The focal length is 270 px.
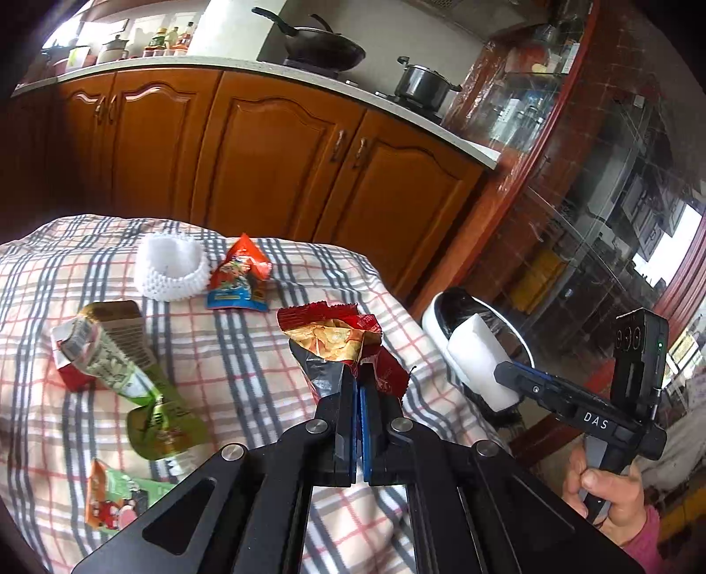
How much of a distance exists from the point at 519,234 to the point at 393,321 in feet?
2.094

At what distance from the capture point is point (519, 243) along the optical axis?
71.2cm

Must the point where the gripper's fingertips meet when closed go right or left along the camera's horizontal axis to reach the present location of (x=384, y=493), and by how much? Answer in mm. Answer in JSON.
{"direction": "right", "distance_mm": 21}

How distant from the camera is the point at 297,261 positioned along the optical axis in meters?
0.367

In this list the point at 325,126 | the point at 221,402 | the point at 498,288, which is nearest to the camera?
the point at 221,402

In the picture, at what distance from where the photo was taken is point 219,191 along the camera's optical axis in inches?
29.78

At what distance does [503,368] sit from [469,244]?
81.8 centimetres

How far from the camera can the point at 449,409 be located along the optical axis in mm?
268

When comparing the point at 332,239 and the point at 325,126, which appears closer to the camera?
the point at 325,126

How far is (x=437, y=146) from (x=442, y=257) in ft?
1.471

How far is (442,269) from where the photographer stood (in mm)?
1031

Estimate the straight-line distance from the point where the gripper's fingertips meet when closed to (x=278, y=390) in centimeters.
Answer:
12.4

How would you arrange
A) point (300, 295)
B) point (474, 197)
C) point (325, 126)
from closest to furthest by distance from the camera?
1. point (300, 295)
2. point (325, 126)
3. point (474, 197)

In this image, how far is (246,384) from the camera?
0.710 ft

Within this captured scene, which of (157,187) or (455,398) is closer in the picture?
(455,398)

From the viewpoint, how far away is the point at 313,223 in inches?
34.86

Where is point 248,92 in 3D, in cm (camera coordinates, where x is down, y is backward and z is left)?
(-60.2, -56.6, 31.2)

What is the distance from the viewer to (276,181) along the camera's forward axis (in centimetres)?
77.0

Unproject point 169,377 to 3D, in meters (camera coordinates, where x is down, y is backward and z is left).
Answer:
(0.063, -0.186, 0.160)

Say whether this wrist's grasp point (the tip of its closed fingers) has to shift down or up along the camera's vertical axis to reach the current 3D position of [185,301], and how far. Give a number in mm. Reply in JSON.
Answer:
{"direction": "up", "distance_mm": 36}

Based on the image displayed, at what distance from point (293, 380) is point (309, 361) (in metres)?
0.120

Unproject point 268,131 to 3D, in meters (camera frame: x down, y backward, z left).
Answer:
(-0.502, -0.659, 0.262)

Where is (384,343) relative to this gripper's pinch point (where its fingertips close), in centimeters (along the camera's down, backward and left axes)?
(1.4, -19.2, -3.3)

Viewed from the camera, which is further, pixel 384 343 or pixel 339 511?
pixel 384 343

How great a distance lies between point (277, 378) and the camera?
0.234m

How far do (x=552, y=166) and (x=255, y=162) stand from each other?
0.924m

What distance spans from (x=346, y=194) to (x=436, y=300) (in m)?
0.581
